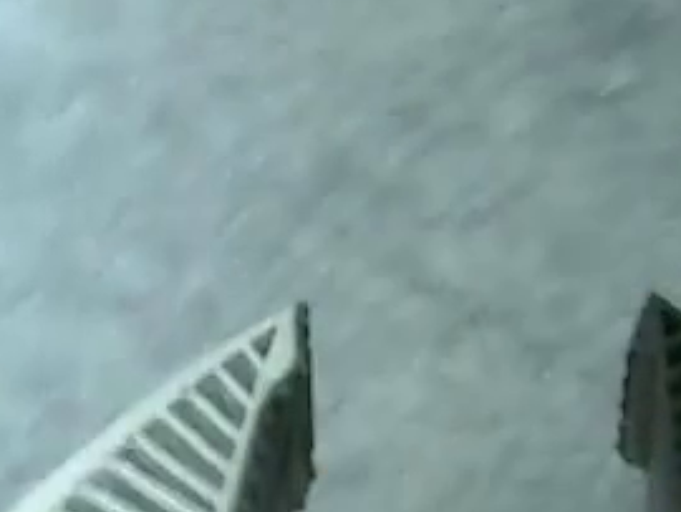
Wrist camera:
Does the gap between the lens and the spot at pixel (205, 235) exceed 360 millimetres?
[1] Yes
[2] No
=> 2
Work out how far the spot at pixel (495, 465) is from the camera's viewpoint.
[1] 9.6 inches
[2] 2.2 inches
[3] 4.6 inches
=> 1
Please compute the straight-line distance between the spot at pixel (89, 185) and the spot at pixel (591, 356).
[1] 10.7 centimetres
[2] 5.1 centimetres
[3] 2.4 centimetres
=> 1
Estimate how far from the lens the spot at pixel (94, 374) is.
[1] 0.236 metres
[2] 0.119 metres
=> 1
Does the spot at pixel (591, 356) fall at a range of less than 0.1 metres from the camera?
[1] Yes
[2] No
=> 2
